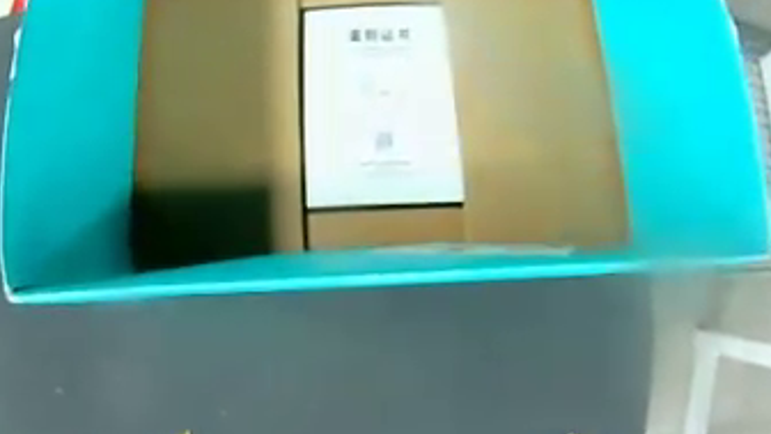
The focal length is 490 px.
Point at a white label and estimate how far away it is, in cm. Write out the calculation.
Location: (384, 145)
Edge pixels: (304, 108), (453, 103)
Span in pixels = sqrt((453 - 304)^2 + (108 - 103)^2) = 149 px
True span: about 11.2 cm
Distance from the camera = focal length * true span / span in pixels = 490 * 11.2 / 149 = 36.8 cm
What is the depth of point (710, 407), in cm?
50.4
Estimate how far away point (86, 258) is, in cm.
27.5
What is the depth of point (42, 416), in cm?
34.6
